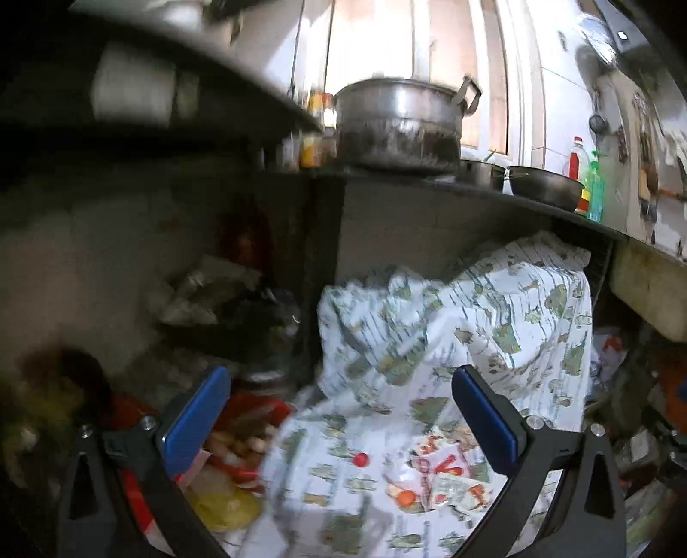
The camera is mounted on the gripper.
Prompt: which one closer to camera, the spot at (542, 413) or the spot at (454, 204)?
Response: The spot at (542, 413).

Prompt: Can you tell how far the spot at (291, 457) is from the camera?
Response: About 386 mm.

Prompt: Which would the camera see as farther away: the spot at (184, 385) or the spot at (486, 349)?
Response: The spot at (184, 385).

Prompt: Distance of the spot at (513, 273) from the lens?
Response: About 484 mm.

